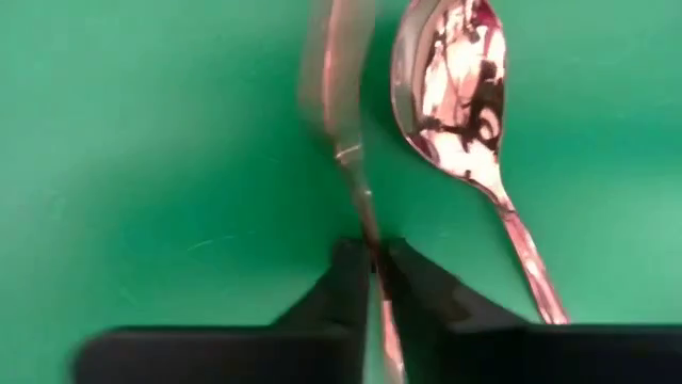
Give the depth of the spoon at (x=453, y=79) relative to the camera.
7.7 cm
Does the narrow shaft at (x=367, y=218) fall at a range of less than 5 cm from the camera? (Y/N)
N
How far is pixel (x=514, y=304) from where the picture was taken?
10.2 cm
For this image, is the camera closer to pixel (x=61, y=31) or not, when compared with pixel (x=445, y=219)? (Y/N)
Y
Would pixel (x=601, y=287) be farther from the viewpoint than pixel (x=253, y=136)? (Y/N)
Y
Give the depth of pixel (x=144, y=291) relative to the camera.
8.3 cm
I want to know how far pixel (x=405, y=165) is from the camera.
8.3 cm
